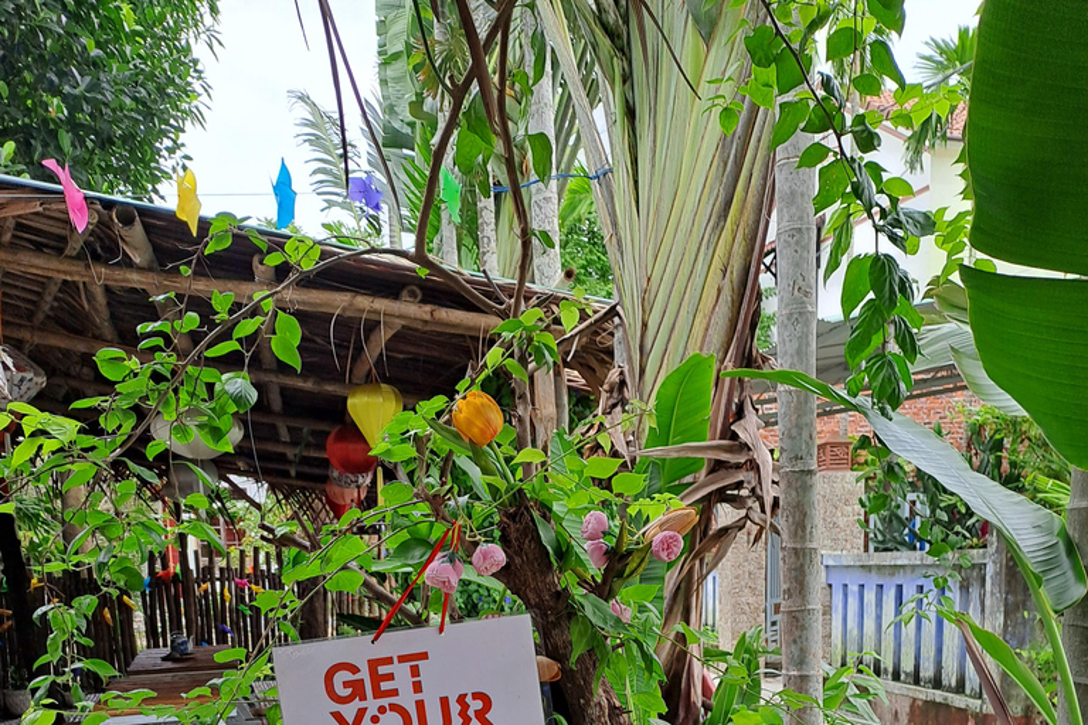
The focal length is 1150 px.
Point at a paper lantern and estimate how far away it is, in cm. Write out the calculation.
Location: (197, 442)
Edges: (152, 432), (237, 442)
Apparent span = sqrt((237 - 152)^2 + (442 - 432)^2) = 86 px
Real span: about 35.6 cm
Distance from the camera = focal length * real span / apparent span = 1150 * 35.6 / 86 = 476.0 cm
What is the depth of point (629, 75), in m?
4.514
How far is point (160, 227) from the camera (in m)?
4.377
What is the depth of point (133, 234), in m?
4.280
